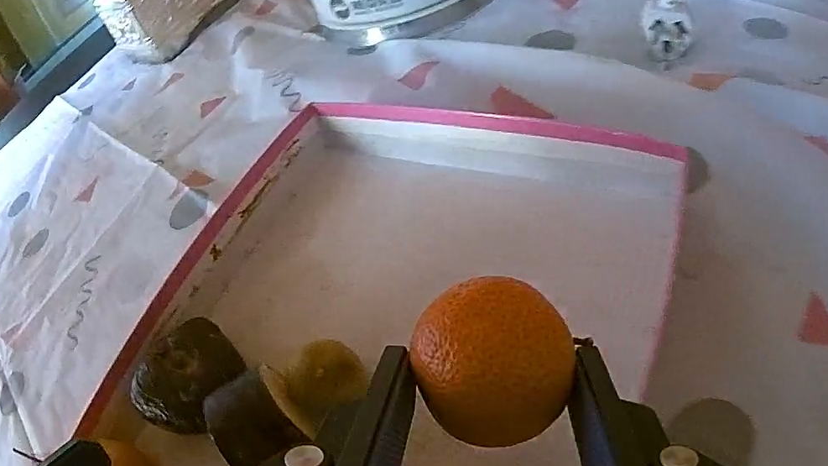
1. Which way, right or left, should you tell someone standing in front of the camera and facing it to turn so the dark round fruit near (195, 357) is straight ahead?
Right.
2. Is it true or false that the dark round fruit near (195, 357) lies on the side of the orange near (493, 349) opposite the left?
False.
